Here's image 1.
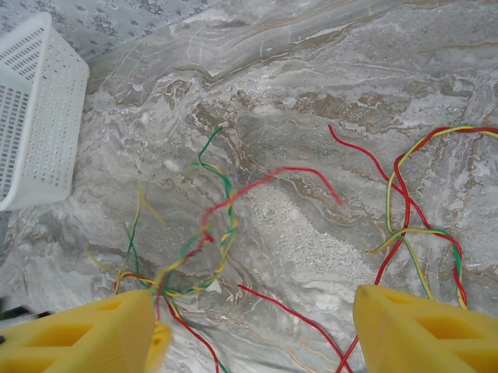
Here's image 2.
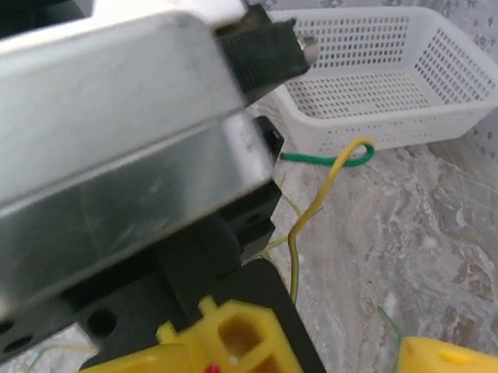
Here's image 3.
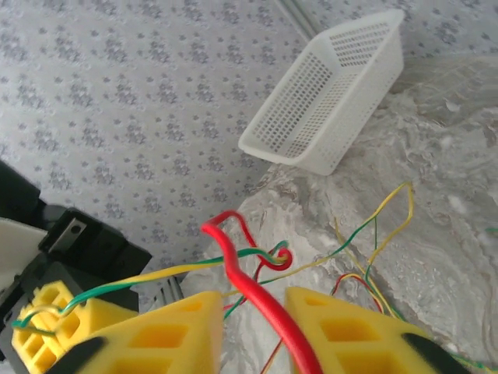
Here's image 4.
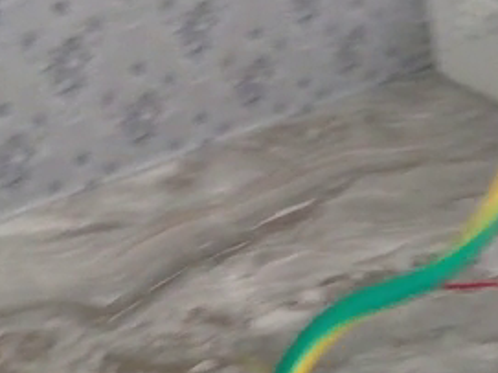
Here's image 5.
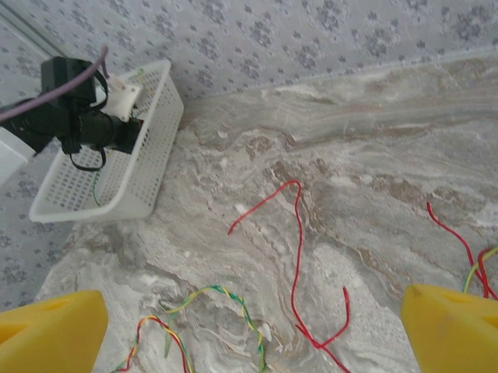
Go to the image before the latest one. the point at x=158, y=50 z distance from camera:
0.585 m
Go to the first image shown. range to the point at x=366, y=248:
0.283 m
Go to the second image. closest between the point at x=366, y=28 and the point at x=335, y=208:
The point at x=335, y=208
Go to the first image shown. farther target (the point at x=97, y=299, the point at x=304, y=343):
The point at x=97, y=299
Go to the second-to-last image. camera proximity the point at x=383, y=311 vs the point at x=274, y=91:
The point at x=383, y=311
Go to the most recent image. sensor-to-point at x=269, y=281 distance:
0.398 m
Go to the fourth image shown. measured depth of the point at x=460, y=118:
0.678 m
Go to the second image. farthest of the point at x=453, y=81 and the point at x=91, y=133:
The point at x=453, y=81
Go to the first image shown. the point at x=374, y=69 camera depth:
0.320 m
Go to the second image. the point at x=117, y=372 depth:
0.078 m
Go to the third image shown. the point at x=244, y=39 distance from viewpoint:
0.715 m
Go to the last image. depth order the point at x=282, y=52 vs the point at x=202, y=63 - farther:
The point at x=202, y=63
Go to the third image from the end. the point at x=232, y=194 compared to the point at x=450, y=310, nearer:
The point at x=450, y=310
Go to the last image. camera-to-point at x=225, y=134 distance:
0.580 m
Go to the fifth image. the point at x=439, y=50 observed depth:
0.444 m
